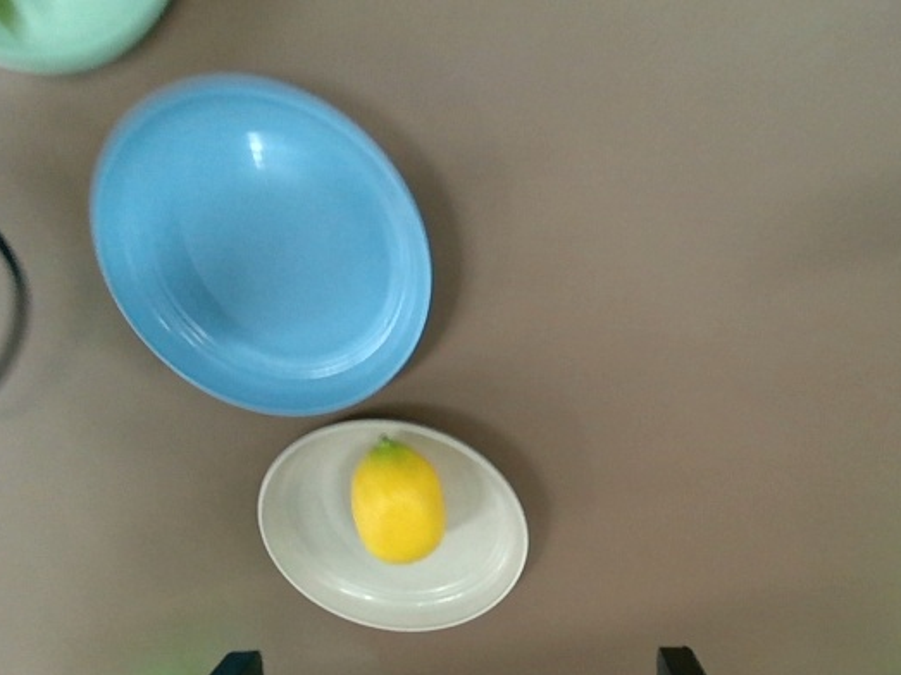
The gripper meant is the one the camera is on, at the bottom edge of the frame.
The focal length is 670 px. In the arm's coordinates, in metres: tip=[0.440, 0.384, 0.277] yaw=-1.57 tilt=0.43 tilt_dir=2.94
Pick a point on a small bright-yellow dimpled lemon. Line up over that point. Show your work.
Small bright-yellow dimpled lemon: pixel (397, 503)
Going straight down, the gripper lands at: (525, 282)
Gap right in the image ≈ -0.076 m
Gap up in the image ≈ -0.124 m
Image right, in the arm's axes = (cos(yaw), sin(yaw)) = (cos(-1.57), sin(-1.57)) = (0.001, -1.000)
Image up, in the arm's axes = (-sin(yaw), cos(yaw)) = (1.000, 0.001)
Move = gap right × image right + gap up × image up = -0.076 × (0.001, -1.000) + (-0.124) × (1.000, 0.001) = (-0.124, 0.076) m
Goal = tip + move = (0.440, 0.384) + (-0.124, 0.076) = (0.316, 0.460) m
Distance to move = √((-0.124)² + 0.076²) = 0.145 m
Lined up to begin with (within 0.02 m)? 0.145 ≥ 0.02, so no
